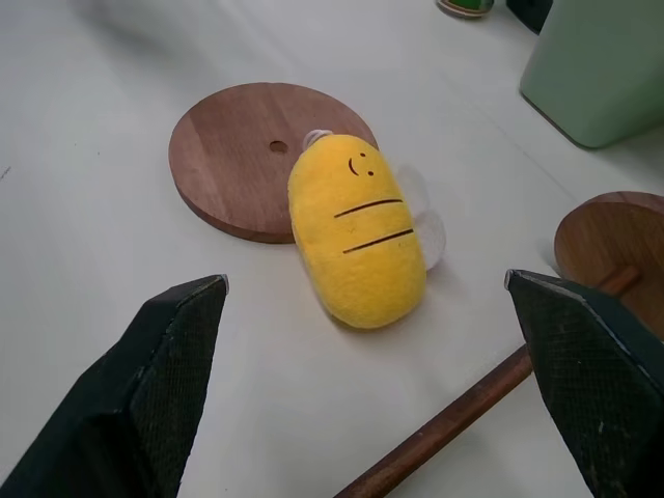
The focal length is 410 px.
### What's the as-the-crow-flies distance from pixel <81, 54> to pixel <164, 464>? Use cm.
36.6 centimetres

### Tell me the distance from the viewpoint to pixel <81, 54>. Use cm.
32.4 centimetres

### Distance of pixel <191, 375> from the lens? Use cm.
7.8 centimetres

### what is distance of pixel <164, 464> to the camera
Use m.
0.065 metres

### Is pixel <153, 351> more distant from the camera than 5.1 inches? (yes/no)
no

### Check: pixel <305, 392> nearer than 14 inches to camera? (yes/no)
yes

